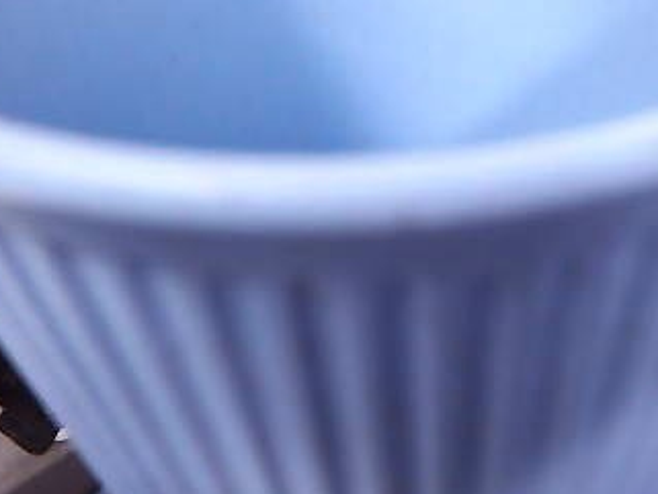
> What is the distance between the camera and the blue cup at 378,265? Use centimeters.
4.9cm.
> Could you estimate how far the spot at 13,462 is from the camera? Use centimeters.
48.1cm.
> Which of the spot at 152,97 and the spot at 80,408 is at the greater distance from the camera?
The spot at 152,97.
